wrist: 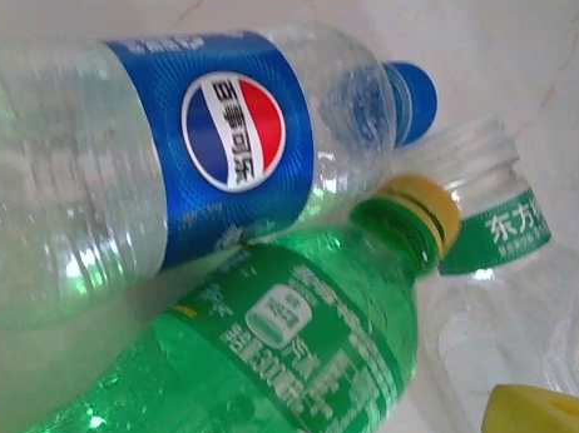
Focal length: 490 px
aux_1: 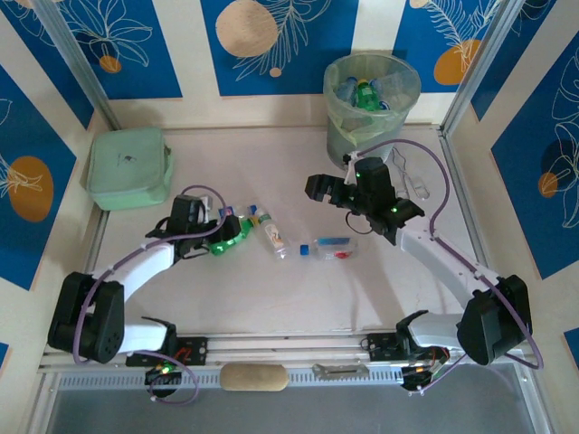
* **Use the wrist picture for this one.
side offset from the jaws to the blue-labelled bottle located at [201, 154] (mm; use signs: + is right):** -7
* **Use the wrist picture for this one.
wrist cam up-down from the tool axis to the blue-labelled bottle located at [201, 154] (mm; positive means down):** -41
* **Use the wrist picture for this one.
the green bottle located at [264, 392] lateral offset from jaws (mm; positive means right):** 6
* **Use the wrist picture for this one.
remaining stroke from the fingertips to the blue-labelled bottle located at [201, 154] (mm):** 31
